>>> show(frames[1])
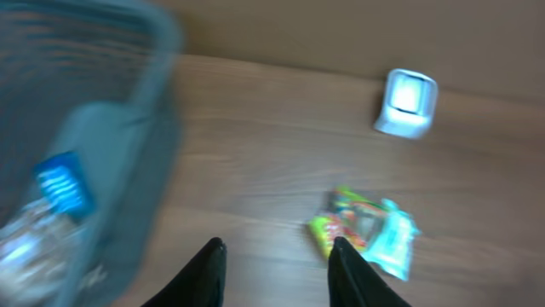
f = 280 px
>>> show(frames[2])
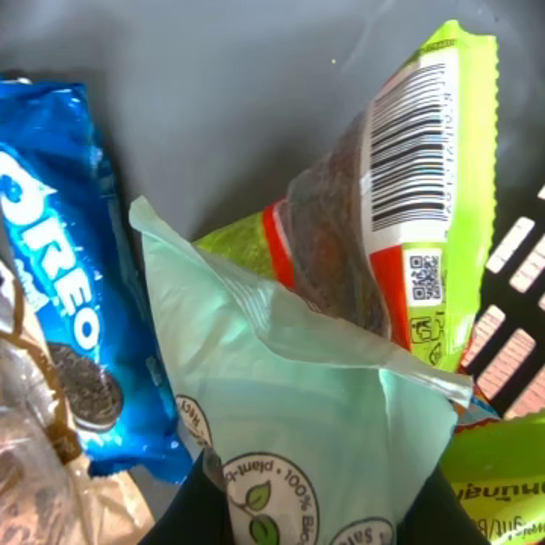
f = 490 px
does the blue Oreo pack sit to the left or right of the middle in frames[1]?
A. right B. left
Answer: B
